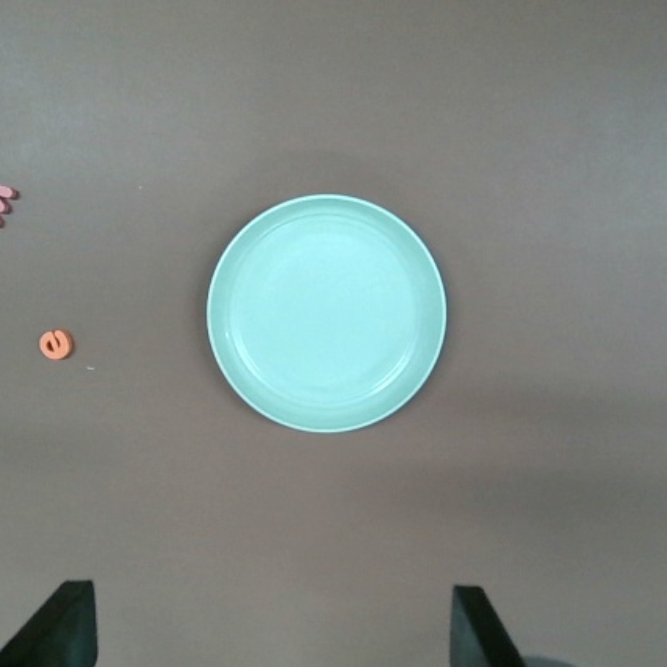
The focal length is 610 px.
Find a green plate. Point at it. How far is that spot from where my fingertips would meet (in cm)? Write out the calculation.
Where the fingertips would meet: at (278, 598), depth ≈ 16.4 cm
Green plate: at (326, 310), depth ≈ 52.2 cm
Forward = object depth - fingertip depth = 52.2 - 16.4 = 35.8 cm
Right of the fingertips ≈ 1.7 cm
Down from the fingertips ≈ -11.8 cm
Straight-line distance = sqrt(forward^2 + right^2 + down^2) = sqrt(35.8^2 + 1.7^2 + (-11.8)^2) = 37.7 cm
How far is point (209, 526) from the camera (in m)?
0.572
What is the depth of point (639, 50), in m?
0.481
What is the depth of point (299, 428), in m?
0.527
